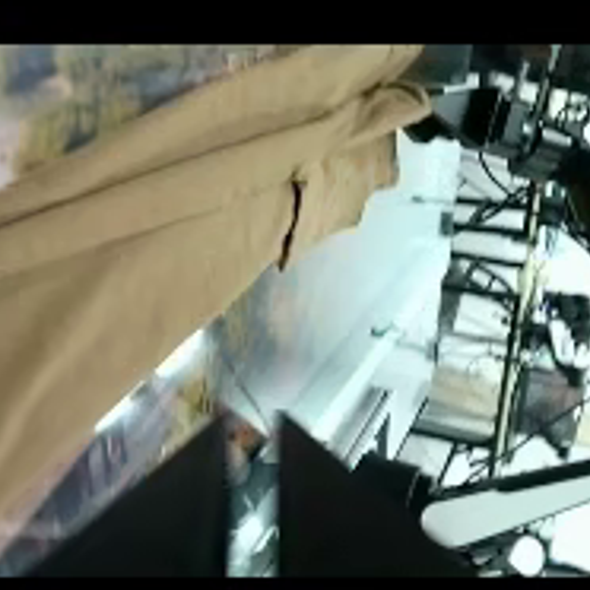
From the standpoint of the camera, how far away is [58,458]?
1.214 ft

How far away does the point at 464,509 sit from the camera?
830mm

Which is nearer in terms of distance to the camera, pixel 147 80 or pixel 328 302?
pixel 147 80

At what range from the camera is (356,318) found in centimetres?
87.0

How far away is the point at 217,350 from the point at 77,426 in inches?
6.81

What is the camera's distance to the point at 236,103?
44.2 centimetres

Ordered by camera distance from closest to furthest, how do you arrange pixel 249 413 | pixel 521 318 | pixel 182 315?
pixel 182 315, pixel 249 413, pixel 521 318

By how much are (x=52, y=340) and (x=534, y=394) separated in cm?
314.6

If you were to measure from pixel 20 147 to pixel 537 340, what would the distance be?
2.898m

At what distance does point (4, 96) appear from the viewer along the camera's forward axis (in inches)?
11.64

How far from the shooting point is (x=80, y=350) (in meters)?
0.364

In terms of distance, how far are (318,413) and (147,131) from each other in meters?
0.481

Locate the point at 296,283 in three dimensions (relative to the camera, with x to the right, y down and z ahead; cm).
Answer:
(0.1, -1.0, 66.5)

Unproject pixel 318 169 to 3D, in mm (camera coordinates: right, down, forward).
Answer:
(17, -90, 551)

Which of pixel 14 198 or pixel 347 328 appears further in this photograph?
pixel 347 328

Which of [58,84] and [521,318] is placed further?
[521,318]

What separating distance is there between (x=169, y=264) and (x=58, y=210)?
10.0cm

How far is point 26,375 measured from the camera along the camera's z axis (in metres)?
0.333

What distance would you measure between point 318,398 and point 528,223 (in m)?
2.092

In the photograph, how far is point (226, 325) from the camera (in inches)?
21.43

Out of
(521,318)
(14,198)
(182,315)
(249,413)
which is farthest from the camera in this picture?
(521,318)

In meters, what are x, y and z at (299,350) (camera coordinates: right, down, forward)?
(0.004, 0.052, 0.711)

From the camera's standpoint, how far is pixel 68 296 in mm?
350
